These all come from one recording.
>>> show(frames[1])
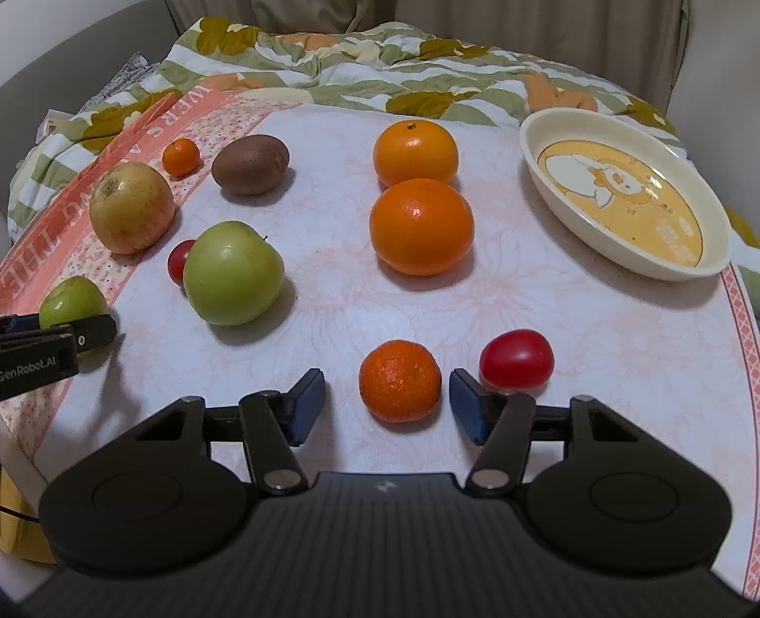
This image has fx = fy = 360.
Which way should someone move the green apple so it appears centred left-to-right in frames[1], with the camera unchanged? Right
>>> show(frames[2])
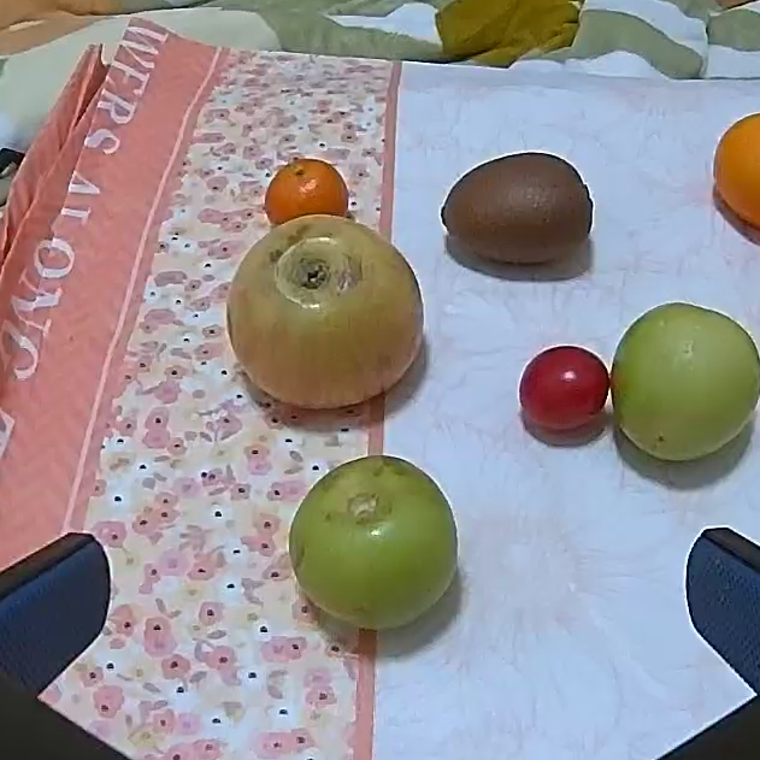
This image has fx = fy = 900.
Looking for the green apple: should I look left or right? Right
